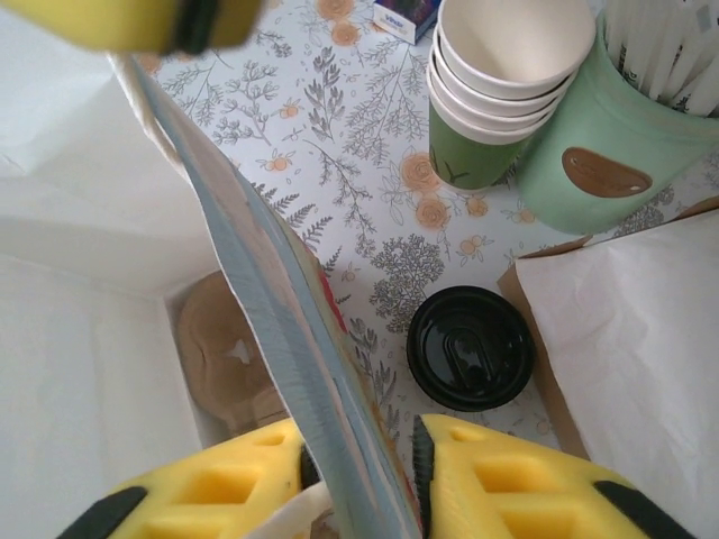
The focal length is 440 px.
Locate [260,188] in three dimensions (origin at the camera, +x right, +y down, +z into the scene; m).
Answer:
(-0.092, -0.073, 0.395)

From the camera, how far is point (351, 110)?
1.370 feet

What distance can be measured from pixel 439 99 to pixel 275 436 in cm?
25.7

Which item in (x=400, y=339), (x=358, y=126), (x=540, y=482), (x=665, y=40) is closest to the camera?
(x=540, y=482)

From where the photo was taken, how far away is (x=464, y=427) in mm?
83

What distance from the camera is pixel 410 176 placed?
394 mm

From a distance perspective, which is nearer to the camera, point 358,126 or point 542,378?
point 542,378

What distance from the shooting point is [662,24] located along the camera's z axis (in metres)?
0.192

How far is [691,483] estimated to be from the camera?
10.65 inches

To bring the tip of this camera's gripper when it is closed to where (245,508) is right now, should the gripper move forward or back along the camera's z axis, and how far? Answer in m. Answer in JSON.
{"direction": "back", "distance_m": 0.035}

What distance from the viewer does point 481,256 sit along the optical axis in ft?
1.212

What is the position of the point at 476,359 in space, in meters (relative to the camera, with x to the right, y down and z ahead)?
(0.083, 0.066, 0.320)

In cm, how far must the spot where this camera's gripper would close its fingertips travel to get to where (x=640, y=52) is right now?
23.3

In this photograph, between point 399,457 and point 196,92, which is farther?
point 196,92

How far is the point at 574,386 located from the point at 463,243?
145 millimetres

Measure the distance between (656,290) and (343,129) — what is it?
0.951ft

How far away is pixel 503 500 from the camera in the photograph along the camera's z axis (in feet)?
0.194

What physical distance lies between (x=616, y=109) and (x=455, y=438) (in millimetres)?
243

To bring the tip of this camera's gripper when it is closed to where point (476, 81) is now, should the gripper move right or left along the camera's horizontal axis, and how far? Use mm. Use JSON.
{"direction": "right", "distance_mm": 62}

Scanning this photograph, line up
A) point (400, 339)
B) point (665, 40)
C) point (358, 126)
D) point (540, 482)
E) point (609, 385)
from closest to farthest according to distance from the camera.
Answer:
point (540, 482) < point (665, 40) < point (609, 385) < point (400, 339) < point (358, 126)

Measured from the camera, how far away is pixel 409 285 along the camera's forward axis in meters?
0.364

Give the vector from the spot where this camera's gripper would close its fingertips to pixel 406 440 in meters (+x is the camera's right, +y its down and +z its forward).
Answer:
(0.031, 0.093, 0.234)

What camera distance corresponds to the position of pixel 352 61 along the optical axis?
435 mm

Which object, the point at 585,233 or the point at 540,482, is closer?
the point at 540,482

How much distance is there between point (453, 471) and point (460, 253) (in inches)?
12.39

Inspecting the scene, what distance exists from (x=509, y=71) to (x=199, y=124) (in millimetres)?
295

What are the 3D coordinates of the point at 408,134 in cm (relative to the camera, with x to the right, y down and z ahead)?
(4.2, -12.6, 40.8)
